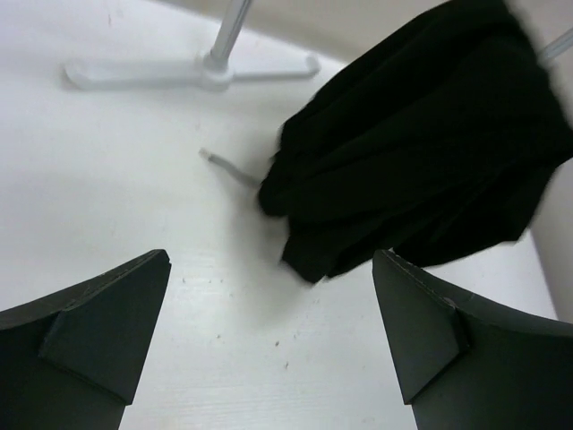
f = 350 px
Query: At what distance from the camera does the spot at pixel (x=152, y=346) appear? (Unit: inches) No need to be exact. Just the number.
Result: 14
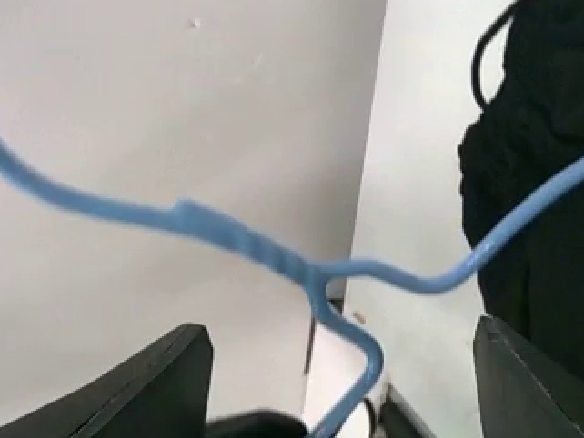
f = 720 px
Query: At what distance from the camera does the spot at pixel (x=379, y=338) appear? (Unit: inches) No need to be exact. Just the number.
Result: 25
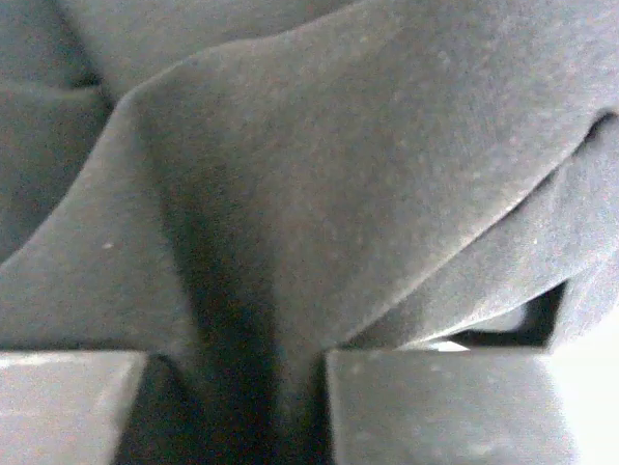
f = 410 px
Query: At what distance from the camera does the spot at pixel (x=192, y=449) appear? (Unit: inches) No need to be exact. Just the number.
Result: 2
